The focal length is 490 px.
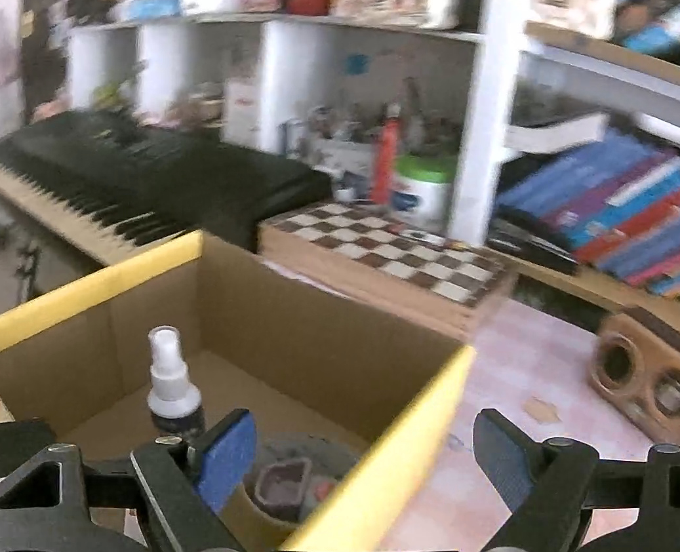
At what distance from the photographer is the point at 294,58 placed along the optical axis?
2.705ft

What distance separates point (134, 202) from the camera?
0.695 metres

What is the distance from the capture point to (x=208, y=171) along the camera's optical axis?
0.746m

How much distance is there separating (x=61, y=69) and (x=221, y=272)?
185.5 cm

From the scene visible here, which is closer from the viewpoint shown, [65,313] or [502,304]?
[65,313]

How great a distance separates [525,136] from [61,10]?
6.341 feet

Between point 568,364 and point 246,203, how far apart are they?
449mm

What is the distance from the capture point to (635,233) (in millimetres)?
546

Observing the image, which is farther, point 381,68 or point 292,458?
point 381,68

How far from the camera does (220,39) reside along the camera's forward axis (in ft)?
3.653

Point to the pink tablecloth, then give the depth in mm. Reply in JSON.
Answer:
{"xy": [545, 423], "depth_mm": 392}

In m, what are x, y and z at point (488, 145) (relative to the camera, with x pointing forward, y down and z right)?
(0.548, -0.156, 0.174)

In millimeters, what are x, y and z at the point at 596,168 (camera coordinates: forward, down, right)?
(557, -142, 326)

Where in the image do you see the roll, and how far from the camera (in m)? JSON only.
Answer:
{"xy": [289, 476], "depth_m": 0.277}

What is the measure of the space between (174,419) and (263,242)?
1.194ft

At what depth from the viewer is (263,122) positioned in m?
0.833

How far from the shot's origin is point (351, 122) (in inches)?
33.45

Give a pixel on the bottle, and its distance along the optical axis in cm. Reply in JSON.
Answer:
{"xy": [171, 384], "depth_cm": 26.4}

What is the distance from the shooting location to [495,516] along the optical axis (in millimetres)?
303

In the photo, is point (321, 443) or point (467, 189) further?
point (467, 189)
